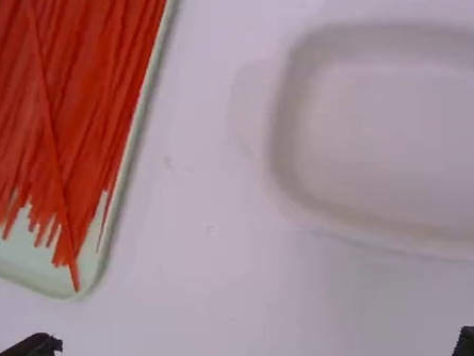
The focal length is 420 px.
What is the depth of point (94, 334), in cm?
33.1
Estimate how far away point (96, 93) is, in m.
0.340
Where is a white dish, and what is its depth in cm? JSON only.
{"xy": [429, 138], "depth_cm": 28.2}
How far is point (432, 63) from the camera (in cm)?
28.3
